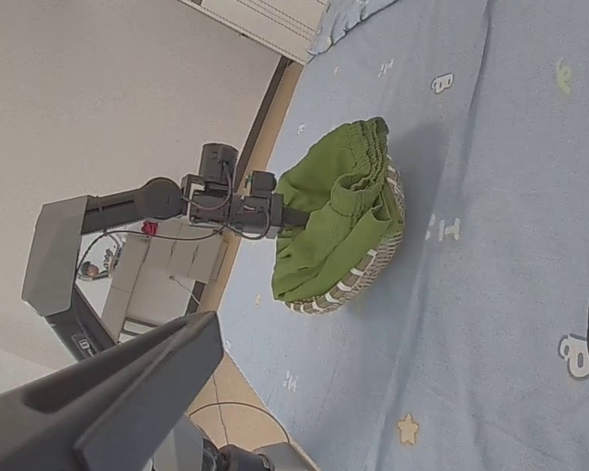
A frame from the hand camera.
How far does the point at (493, 165) lie from the point of view of this shot?
(a) 42.3 cm
(b) 22.9 cm
(c) 78.0 cm
(a)
Depth estimate for the point at (261, 23), please.
(a) 970.3 cm
(b) 457.7 cm
(c) 2057.3 cm
(d) 215.9 cm
(d)
Next: the point at (403, 369) or the point at (273, 27), which is closer to the camera?
(a) the point at (273, 27)
(b) the point at (403, 369)
(b)
Identify the one closer to the camera: the point at (339, 410) or the point at (385, 62).
(a) the point at (339, 410)
(b) the point at (385, 62)
(a)
From the camera's point of view, is the point at (146, 14) more than 200 cm away?
(a) Yes
(b) No
(a)
